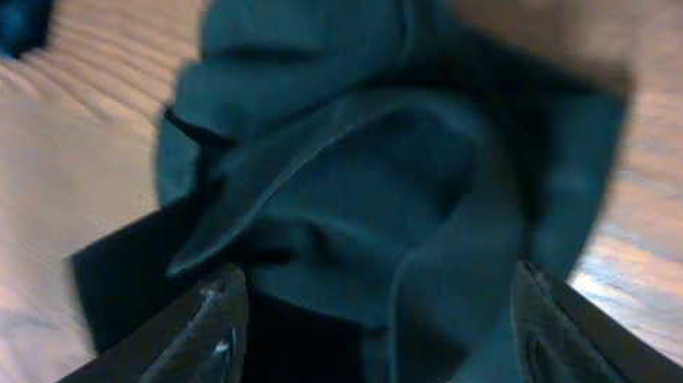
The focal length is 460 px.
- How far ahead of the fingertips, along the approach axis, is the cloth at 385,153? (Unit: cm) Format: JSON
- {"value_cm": 10.1}
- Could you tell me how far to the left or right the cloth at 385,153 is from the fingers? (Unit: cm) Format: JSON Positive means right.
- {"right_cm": 0.3}
